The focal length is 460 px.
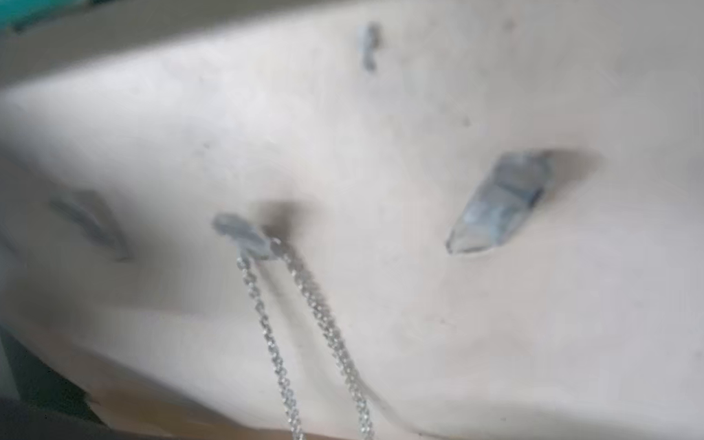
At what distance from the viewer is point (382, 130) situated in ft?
0.224

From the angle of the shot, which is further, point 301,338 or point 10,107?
point 301,338

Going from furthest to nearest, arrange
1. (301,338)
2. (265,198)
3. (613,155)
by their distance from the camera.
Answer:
(301,338) > (265,198) > (613,155)

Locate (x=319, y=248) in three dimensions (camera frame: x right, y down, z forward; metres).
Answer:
(-0.006, 0.005, 0.086)

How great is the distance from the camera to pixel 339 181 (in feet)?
0.249

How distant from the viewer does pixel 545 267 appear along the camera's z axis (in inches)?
2.90

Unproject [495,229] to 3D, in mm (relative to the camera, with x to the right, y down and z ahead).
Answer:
(22, 2, 72)

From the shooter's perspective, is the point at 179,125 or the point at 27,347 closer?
the point at 179,125

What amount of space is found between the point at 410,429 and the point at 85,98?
10.0 cm

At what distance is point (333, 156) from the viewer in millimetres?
73

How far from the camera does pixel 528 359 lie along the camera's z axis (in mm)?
87

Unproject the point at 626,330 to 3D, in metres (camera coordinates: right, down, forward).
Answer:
(0.047, 0.018, 0.076)

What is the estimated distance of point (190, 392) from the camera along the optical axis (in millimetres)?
150

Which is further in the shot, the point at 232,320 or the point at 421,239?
the point at 232,320

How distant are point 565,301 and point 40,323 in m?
0.145

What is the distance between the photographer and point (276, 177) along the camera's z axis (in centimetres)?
7.9

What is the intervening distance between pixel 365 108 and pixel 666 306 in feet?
0.180

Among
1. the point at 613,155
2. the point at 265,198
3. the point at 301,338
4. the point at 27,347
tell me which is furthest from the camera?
the point at 27,347

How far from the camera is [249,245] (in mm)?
92

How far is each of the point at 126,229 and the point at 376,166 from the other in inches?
2.33

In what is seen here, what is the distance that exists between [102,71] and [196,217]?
1.07 inches

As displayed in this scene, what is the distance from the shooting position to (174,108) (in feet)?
0.251

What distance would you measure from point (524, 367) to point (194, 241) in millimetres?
71
